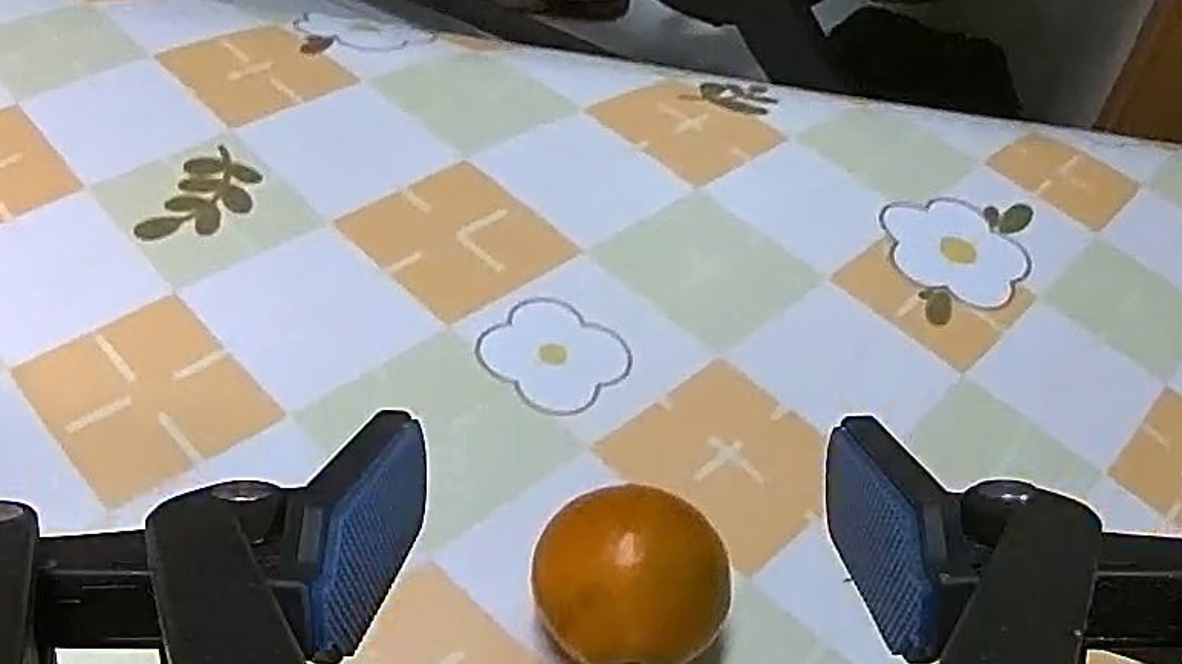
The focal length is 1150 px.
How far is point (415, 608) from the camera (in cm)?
24.9
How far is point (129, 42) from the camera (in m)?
0.395
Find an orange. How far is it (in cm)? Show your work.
Pixel: (626, 574)
Opposite edges: (532, 582), (730, 582)
Apparent span = 730 - 532 = 198 px
Real span ≈ 4.2 cm
Depth = focal length · real span / apparent span = 1150 · 4.2 / 198 = 24.4 cm
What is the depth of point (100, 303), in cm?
29.8
